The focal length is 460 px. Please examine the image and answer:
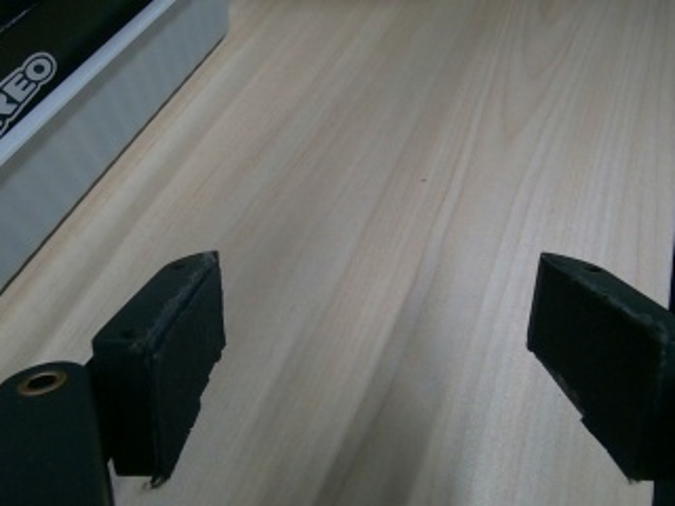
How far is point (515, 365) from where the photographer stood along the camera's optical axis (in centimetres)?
14.4

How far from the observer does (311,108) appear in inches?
7.22

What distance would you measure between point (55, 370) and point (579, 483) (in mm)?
136

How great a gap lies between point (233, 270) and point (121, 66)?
0.237 feet

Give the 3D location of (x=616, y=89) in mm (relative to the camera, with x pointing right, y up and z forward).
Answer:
(126, 74, 205)

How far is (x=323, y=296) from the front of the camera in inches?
5.84

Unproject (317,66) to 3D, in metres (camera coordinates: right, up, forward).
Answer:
(-0.008, 0.079, 0.194)

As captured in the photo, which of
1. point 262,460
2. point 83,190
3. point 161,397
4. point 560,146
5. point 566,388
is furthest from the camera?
point 560,146

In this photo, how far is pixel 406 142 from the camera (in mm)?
180

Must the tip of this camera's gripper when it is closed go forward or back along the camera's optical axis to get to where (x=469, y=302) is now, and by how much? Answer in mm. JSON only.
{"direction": "forward", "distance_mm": 38}

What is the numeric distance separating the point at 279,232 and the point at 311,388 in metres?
0.053

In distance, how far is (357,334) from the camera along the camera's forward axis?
14.4cm

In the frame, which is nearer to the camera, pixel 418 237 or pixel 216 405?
pixel 216 405

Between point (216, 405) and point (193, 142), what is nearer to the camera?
point (216, 405)

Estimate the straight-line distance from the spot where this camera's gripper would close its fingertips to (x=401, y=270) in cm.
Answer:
4.3

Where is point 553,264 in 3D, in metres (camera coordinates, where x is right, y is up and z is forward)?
(0.043, -0.002, 0.092)

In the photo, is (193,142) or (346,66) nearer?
(193,142)

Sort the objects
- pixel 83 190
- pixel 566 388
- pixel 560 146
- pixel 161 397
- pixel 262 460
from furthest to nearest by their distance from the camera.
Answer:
pixel 560 146 > pixel 83 190 > pixel 262 460 > pixel 566 388 > pixel 161 397

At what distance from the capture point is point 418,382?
13.9cm

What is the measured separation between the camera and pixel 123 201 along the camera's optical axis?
15.7cm

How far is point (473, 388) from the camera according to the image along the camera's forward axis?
13.9 cm

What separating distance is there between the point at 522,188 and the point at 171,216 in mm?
129

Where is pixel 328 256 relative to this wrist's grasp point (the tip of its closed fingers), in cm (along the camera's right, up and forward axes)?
(-1.3, 0.6, 4.1)

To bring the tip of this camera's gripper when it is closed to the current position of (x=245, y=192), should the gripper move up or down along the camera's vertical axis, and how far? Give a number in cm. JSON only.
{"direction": "up", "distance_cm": 2.9}

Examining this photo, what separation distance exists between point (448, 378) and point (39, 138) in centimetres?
13.5

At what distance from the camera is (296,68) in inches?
7.58

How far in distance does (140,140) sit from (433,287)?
0.389 feet
